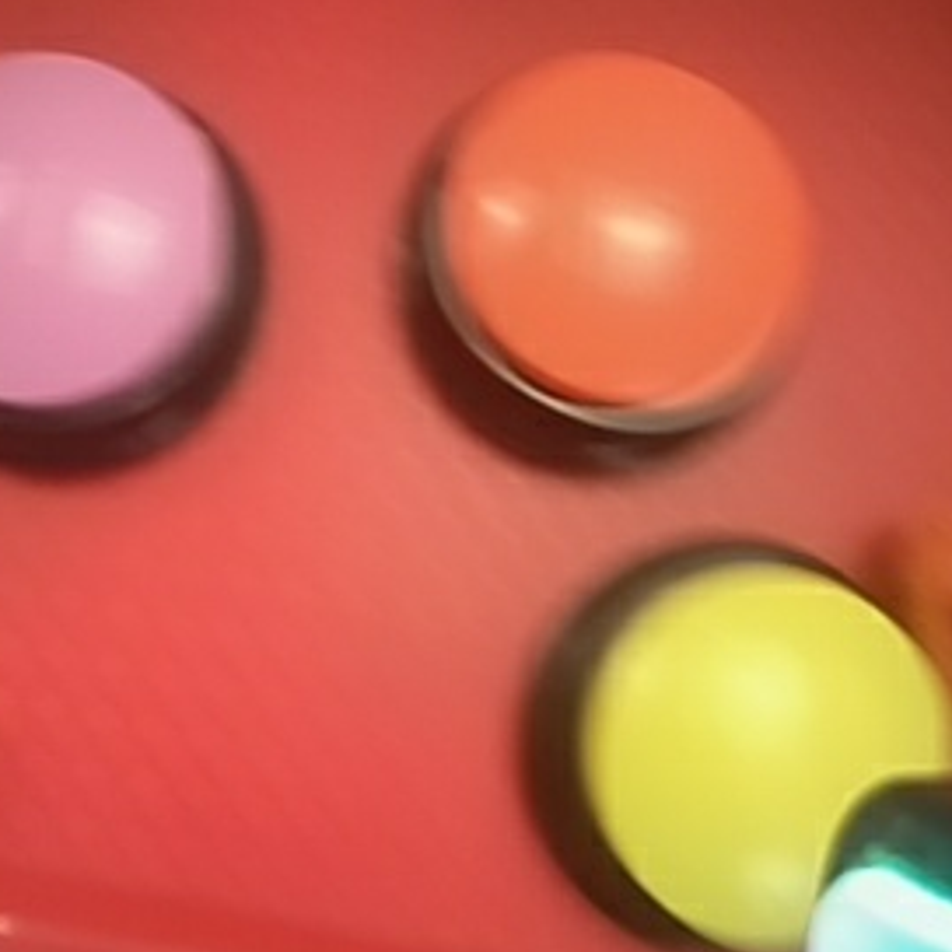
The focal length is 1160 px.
1. At what distance from the camera does the pink-topped button at pixel [40, 236] appear (inches)? Tell me briefly.
8.7 in from the camera.
2. What's the actual width across the orange-topped button at pixel [621, 236] (inches)? Tell me briefly.
I'd say 3.2 in.
3. Estimate the true distance between the yellow button at pixel [761, 747] and the red tray at pixel [243, 715]. Give it in inches. Tell me briefly.
Straight line: 4.2 in.
